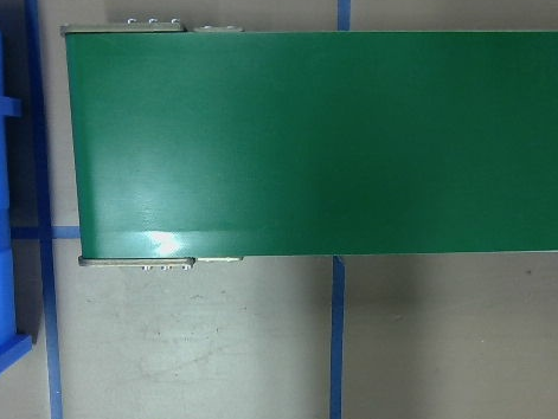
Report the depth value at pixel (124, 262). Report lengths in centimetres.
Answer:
38 centimetres.
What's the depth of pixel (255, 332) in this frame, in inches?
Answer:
18 inches.
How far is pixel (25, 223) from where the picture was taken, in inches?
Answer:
18 inches.
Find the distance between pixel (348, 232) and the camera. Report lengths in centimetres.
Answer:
38 centimetres.
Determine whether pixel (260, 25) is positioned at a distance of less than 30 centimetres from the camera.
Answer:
No.
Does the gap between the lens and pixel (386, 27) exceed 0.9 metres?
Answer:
No.
